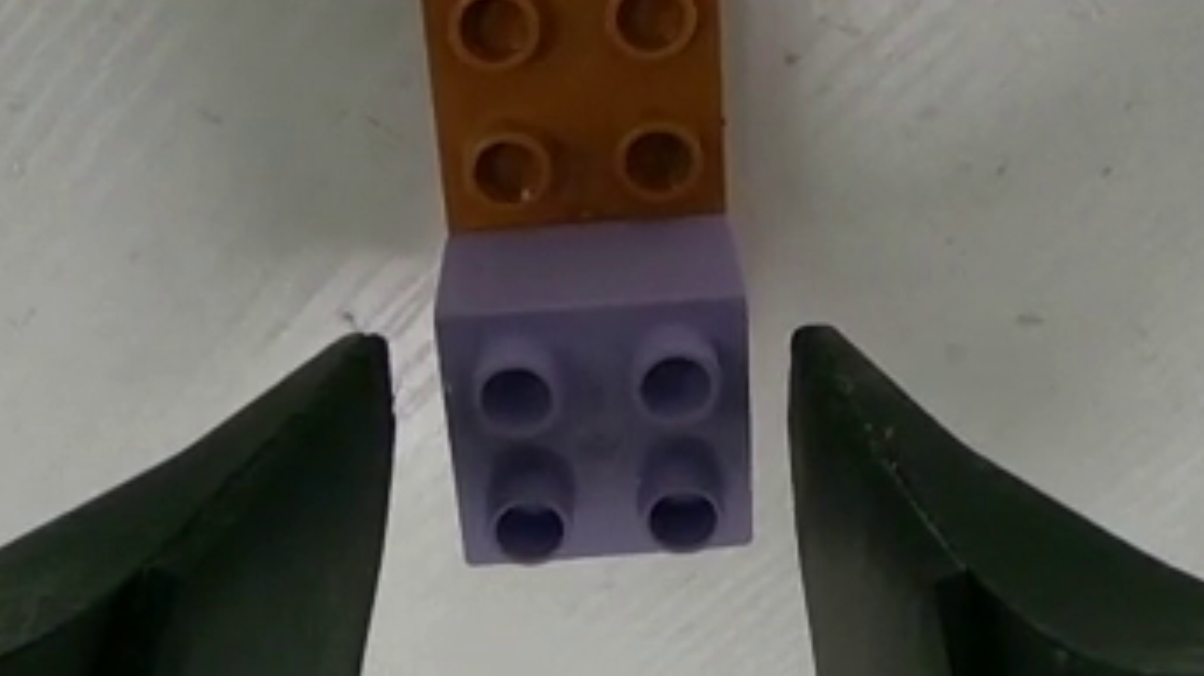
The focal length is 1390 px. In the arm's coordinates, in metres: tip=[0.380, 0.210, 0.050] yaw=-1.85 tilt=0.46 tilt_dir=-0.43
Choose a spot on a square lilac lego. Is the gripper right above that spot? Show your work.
Square lilac lego: pixel (596, 334)
Where the gripper would land: (588, 364)
Gap right in the image ≈ 0.001 m
Gap up in the image ≈ 0.009 m
Image right, in the arm's axes = (cos(yaw), sin(yaw)) = (cos(-1.85), sin(-1.85)) = (-0.276, -0.961)
Image up, in the arm's axes = (-sin(yaw), cos(yaw)) = (0.961, -0.276)
Move = gap right × image right + gap up × image up = 0.001 × (-0.276, -0.961) + 0.009 × (0.961, -0.276) = (0.008, -0.003) m
New position = tip + move = (0.380, 0.210) + (0.008, -0.003) = (0.388, 0.207) m
Length of the move = √(0.008² + (-0.003)²) = 0.009 m
Lined up (within 0.02 m)? 0.009 < 0.02, so yes
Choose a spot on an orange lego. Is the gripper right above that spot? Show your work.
Orange lego: pixel (572, 33)
Where the gripper would land: (588, 364)
Gap right in the image ≈ 0.000 m
Gap up in the image ≈ 0.033 m
Image right, in the arm's axes = (cos(yaw), sin(yaw)) = (cos(-1.85), sin(-1.85)) = (-0.276, -0.961)
Image up, in the arm's axes = (-sin(yaw), cos(yaw)) = (0.961, -0.276)
Move = gap right × image right + gap up × image up = 0.000 × (-0.276, -0.961) + 0.033 × (0.961, -0.276) = (0.032, -0.009) m
New position = tip + move = (0.380, 0.210) + (0.032, -0.009) = (0.412, 0.201) m
Length of the move = √(0.032² + (-0.009)²) = 0.033 m
Lined up (within 0.02 m)? 0.033 ≥ 0.02, so no
